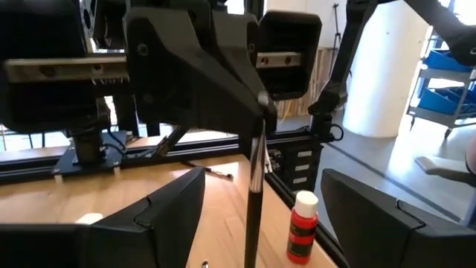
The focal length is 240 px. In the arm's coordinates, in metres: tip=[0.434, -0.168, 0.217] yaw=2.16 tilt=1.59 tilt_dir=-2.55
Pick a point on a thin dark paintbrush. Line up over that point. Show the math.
Thin dark paintbrush: at (253, 201)
Going straight down, the gripper lands at: (262, 178)
Offset right in the image ≈ -0.004 m
Offset up in the image ≈ -0.012 m
Image right, in the arm's axes = (cos(yaw), sin(yaw)) = (cos(2.16), sin(2.16)) = (-0.556, 0.831)
Image up, in the arm's axes = (-sin(yaw), cos(yaw)) = (-0.831, -0.556)
Move = offset right × image right + offset up × image up = -0.004 × (-0.556, 0.831) + (-0.012) × (-0.831, -0.556) = (0.012, 0.003) m
Target = tip + move = (0.434, -0.168) + (0.012, 0.003) = (0.446, -0.165) m
Length of the move = √(0.012² + 0.003²) = 0.012 m
Already lined up (within 0.02 m)? 0.012 < 0.02, so yes
